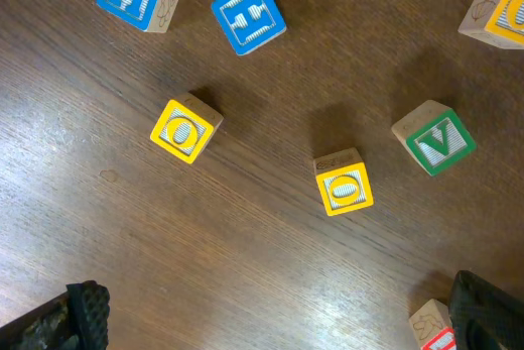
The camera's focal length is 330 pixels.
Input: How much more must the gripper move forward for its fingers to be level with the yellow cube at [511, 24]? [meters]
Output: About 0.108 meters
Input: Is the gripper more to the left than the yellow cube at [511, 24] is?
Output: Yes
